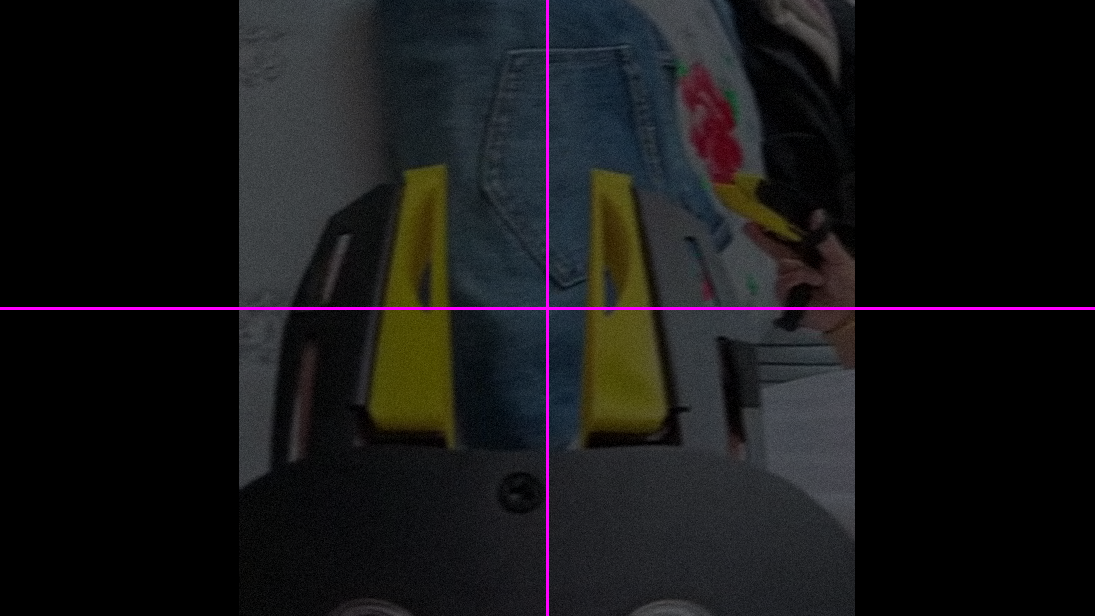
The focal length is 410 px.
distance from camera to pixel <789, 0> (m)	0.719
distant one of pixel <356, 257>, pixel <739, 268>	pixel <739, 268>
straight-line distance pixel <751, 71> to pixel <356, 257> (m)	0.962
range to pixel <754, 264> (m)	0.650
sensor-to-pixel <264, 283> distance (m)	0.184
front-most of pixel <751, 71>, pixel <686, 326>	pixel <686, 326>
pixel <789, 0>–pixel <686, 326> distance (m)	1.120
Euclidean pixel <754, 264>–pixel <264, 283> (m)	0.677
